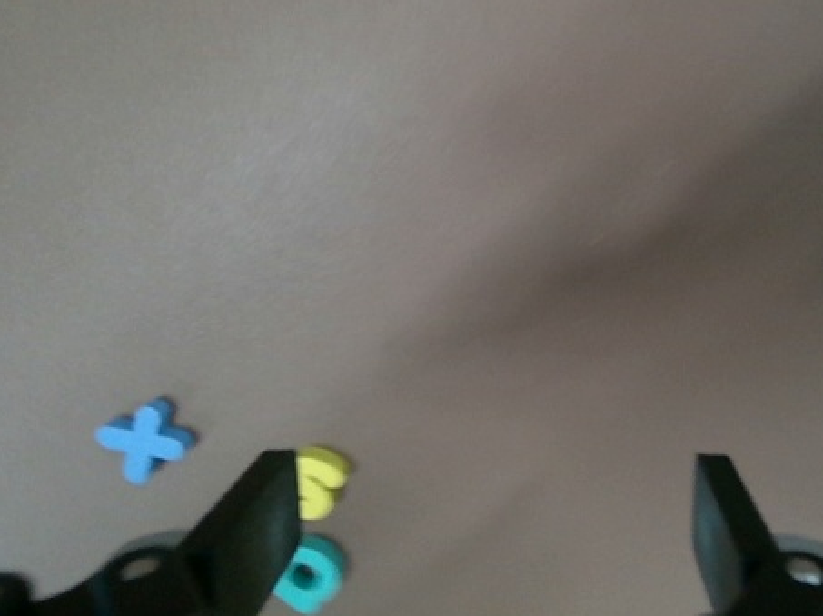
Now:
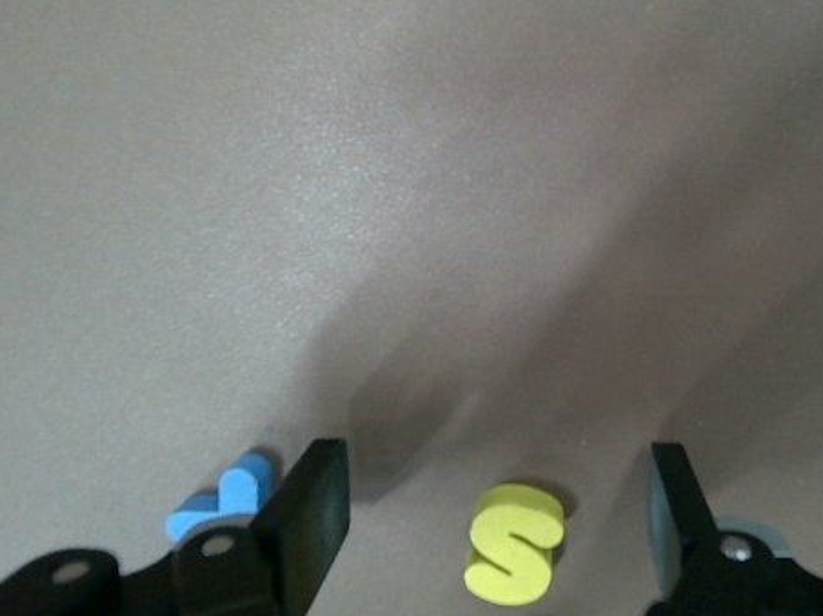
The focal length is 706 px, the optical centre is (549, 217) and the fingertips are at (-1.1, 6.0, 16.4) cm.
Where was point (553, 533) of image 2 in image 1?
[337, 479]
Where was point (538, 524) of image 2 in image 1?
[328, 472]
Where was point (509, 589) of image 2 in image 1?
[306, 510]
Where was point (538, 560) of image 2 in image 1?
[324, 494]
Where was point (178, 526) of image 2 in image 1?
[109, 438]
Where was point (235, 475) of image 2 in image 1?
[148, 411]
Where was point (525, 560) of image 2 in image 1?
[315, 493]
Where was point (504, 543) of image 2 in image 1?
[304, 481]
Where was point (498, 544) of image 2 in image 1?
[302, 481]
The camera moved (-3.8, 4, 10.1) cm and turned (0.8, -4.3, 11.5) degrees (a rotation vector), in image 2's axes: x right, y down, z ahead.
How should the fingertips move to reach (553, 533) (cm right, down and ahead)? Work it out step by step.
Same point in image 1: (337, 479)
Lens distortion: small
Corrected for the turn = (337, 479) rotated by (-0.8, 4.3, -11.5) degrees = (449, 517)
Shift in x = 449 - 553 = -104 px
Pixels from centre = 449 - 549 = -100 px
Depth = (focal length * move right - pixels from centre * move ahead) / shift = (706 * (-3.8) - (-100) * 10.1) / (-104) = (-2682.8 - (-1010)) / (-104) = -1672.8 / (-104) = 16.1 cm
Right of the camera = (x - centre x) * depth / focal length = (553 - 549) * 16.1 / 706 = 0.1 cm
Down from the camera = (y - centre y) * depth / focal length = (533 - 217) * 16.1 / 706 = 7.2 cm
Offset = (right, down, depth) - fingertips = (0.1, 7.2, 16.1) - (-1.1, 6.0, 16.4) = (1.2, 1.2, -0.3) cm
If I closed now, would that point be between the fingertips? maybe
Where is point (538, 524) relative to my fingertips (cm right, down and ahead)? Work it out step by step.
Same point in image 1: (328, 472)
Lens distortion: small
Corrected for the turn = (328, 472) rotated by (-0.8, 4.3, -11.5) degrees = (439, 512)
Shift in x = 439 - 538 = -99 px
Pixels from centre = 439 - 549 = -110 px
Depth = (focal length * move right - pixels from centre * move ahead) / shift = (706 * (-3.8) - (-110) * 10.1) / (-99) = (-2682.8 - (-1111)) / (-99) = -1571.8 / (-99) = 15.9 cm
Right of the camera = (x - centre x) * depth / focal length = (538 - 549) * 15.9 / 706 = -0.2 cm
Down from the camera = (y - centre y) * depth / focal length = (524 - 217) * 15.9 / 706 = 6.9 cm
Offset = (right, down, depth) - fingertips = (-0.2, 6.9, 15.9) - (-1.1, 6.0, 16.4) = (0.9, 0.9, -0.5) cm
If I closed now, would that point be between the fingertips? yes
